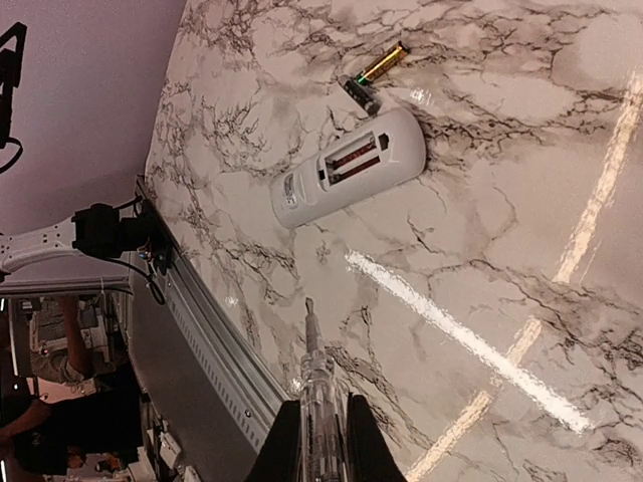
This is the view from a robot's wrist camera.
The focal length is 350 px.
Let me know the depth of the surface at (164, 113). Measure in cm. The surface at (164, 113) sits about 59.2 centimeters away.
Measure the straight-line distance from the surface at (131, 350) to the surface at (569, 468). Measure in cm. About 104.0 centimeters, straight-line.
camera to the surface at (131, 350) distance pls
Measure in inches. The depth is 34.9 inches.
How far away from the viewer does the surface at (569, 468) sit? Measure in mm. The surface at (569, 468) sits about 124 millimeters away.
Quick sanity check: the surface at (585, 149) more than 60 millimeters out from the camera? yes
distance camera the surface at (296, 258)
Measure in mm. Somewhere near 294 millimeters.
